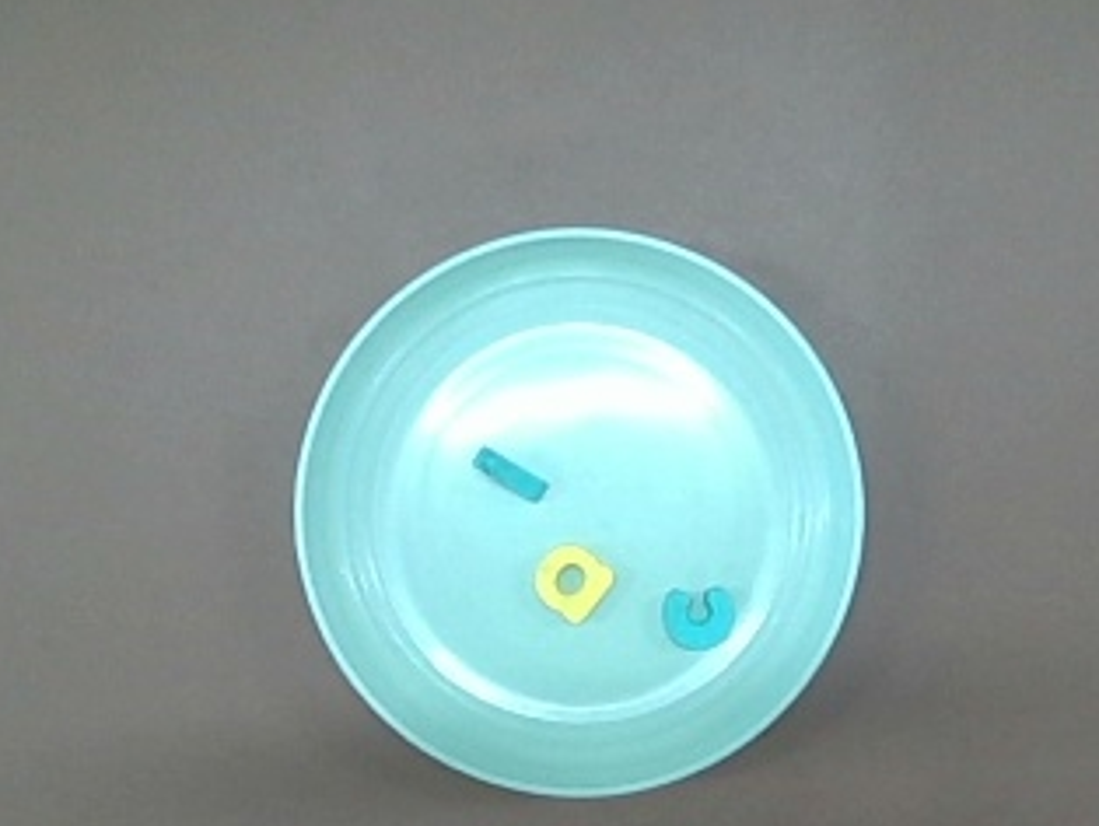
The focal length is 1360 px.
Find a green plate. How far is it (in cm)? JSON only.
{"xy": [579, 488], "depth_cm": 49.0}
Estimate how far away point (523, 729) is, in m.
0.491
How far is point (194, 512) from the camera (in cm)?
49.7
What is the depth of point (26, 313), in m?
0.490
